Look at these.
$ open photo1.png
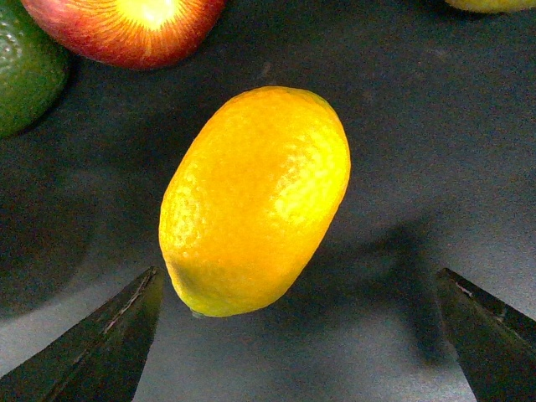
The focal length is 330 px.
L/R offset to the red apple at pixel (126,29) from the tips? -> left by 5.4 centimeters
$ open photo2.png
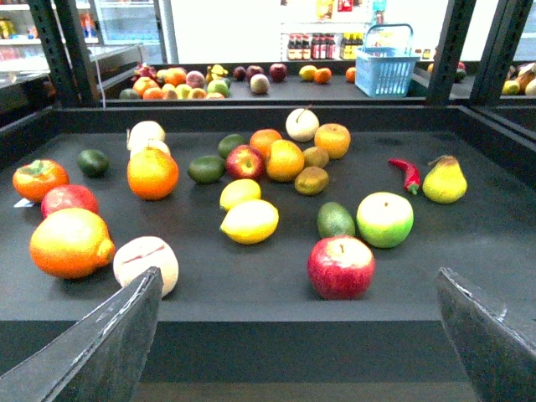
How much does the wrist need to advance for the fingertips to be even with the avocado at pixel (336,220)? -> about 36.4 centimeters
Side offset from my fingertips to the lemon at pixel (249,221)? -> left by 3.9 centimeters
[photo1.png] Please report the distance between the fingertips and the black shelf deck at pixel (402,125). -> about 7.9 centimeters
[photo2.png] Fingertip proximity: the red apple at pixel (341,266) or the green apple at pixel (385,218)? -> the red apple
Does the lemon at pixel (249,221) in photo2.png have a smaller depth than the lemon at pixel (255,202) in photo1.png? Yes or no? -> no
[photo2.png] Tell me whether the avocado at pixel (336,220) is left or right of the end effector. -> right
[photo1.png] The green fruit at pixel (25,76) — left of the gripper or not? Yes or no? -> yes
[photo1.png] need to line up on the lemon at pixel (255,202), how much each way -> left by 1.1 centimeters, up by 2.5 centimeters
